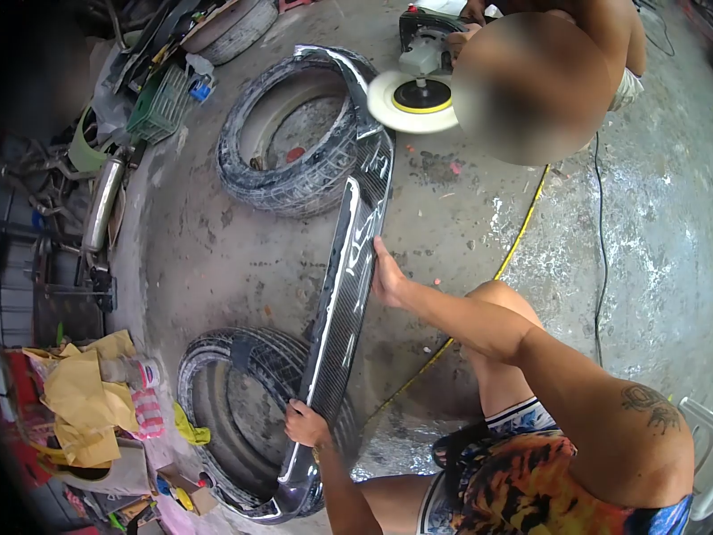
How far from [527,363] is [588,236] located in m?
0.596

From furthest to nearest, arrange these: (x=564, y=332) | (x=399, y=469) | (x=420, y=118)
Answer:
(x=399, y=469)
(x=564, y=332)
(x=420, y=118)

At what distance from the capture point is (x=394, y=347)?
0.768 m

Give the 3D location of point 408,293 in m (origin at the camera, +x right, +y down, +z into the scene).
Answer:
(0.087, 0.043, 0.450)

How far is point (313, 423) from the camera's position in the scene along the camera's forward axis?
497 millimetres

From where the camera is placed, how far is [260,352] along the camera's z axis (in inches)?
25.89

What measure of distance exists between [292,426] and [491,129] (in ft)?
3.327

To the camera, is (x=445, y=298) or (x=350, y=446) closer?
(x=445, y=298)

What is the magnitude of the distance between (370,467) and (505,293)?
766mm

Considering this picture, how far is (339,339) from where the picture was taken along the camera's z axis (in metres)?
0.529

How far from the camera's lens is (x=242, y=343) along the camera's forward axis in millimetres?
674

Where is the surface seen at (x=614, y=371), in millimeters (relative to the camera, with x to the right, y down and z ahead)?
(768, 317, 499)

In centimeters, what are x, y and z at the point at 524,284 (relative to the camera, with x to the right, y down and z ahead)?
(45.2, 4.6, 63.6)

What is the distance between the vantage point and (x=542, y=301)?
0.616 meters

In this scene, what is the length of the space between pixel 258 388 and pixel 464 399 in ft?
2.483

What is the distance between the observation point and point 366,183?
55.4 cm

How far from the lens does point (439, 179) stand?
0.763 metres

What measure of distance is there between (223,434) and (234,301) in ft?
2.055

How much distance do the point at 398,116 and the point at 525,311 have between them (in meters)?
0.468

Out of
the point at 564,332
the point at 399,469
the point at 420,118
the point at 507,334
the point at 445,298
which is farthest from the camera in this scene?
the point at 399,469

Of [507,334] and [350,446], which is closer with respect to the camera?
[507,334]

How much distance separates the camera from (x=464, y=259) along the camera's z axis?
2.355 feet
